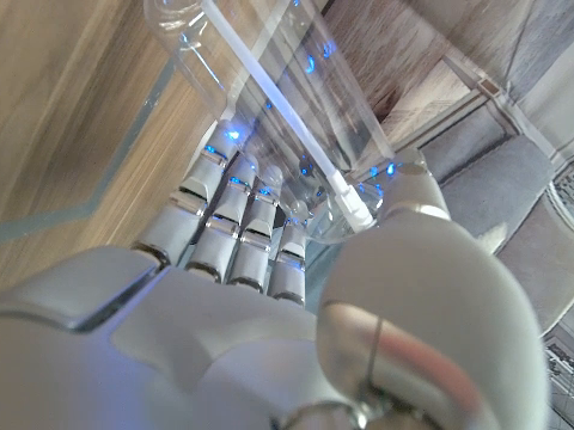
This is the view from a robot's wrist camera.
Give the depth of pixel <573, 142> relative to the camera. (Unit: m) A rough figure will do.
Approximately 0.33 m.
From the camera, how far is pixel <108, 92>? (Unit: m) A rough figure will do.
Approximately 0.19 m.
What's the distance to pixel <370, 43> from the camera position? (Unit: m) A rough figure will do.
Approximately 0.33 m.
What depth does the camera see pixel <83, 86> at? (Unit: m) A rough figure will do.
Approximately 0.16 m.
